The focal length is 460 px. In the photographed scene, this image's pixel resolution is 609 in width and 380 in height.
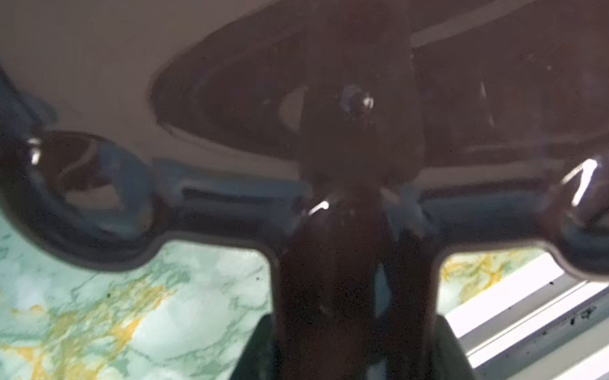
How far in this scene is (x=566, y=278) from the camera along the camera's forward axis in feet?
0.625

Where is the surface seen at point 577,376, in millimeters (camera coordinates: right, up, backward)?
(107, -66, -190)

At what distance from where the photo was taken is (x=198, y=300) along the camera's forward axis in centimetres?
16.9

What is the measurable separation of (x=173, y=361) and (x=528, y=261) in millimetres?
126

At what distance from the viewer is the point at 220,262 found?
163 mm

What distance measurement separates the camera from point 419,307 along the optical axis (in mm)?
86

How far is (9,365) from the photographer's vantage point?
0.177 m

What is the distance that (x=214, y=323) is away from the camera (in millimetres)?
172

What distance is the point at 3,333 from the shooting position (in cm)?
17.2

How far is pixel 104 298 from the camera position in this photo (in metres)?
0.168

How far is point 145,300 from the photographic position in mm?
168

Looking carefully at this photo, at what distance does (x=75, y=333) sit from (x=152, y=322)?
24 millimetres

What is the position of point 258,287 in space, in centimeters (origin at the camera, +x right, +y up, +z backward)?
(-1.4, -2.8, -16.7)

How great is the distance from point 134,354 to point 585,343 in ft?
0.549

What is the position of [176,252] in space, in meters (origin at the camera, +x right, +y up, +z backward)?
(-0.040, -0.017, -0.162)
